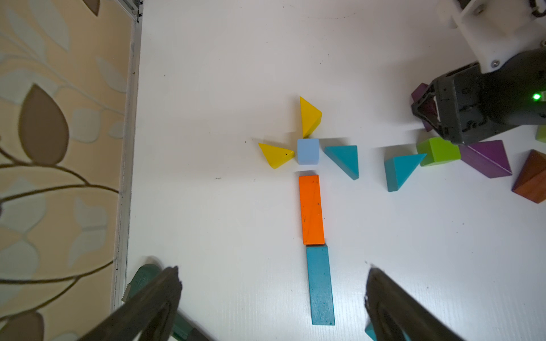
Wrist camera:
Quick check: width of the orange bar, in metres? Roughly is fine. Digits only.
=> 0.03
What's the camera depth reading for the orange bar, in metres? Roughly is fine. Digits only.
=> 0.27
